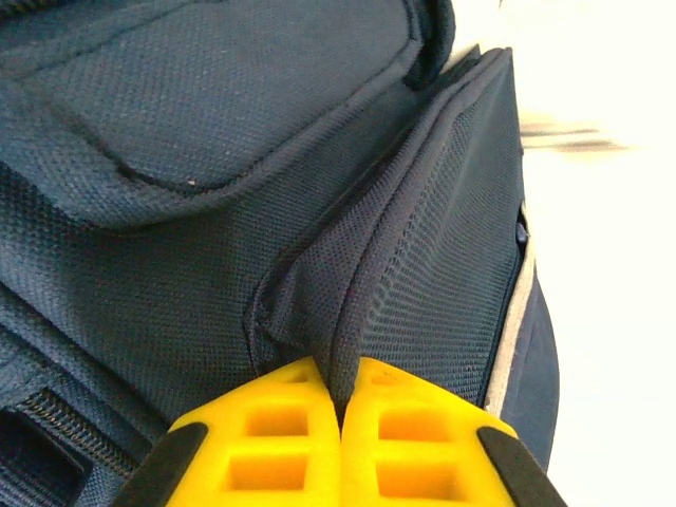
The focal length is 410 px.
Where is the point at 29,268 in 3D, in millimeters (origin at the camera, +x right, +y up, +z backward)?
(-50, -3, -66)

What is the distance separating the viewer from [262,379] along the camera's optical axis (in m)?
0.078

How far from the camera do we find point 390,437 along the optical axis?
0.228 ft

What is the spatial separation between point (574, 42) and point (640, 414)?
45.4 centimetres

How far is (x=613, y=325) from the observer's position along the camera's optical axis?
21.20 inches

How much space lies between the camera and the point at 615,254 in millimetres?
566

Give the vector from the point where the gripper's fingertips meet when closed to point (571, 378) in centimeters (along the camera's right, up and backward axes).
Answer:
(30.9, -13.8, -44.5)

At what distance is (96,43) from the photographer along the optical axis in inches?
2.59

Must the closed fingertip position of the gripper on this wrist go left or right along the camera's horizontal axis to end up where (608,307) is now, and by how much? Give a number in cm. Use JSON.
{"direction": "right", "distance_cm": 36.3}

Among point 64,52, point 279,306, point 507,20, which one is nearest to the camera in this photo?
point 64,52

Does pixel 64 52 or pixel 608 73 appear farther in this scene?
pixel 608 73

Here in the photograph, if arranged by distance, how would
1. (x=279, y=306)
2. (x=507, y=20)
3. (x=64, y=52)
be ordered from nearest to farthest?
(x=64, y=52) < (x=279, y=306) < (x=507, y=20)

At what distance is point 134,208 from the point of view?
0.068m

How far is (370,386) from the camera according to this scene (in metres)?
0.078

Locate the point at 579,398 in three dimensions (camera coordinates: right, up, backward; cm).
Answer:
(31.4, -19.0, -52.9)

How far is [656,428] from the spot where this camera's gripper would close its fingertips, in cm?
57.3

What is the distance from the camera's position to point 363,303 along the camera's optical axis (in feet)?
0.272

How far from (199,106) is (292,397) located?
5.6 centimetres

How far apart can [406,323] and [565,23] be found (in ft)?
1.677

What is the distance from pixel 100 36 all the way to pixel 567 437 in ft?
2.050

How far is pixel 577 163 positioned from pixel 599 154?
0.032m

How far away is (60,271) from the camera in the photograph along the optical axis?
6.8cm

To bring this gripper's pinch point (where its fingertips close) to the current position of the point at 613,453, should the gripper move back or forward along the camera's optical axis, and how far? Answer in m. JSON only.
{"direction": "forward", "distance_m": 0.400}

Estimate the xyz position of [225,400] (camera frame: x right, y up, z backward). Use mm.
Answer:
(-19, -25, -70)

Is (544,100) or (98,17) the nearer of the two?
(98,17)

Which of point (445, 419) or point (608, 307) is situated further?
point (608, 307)

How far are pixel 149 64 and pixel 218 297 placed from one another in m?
0.047
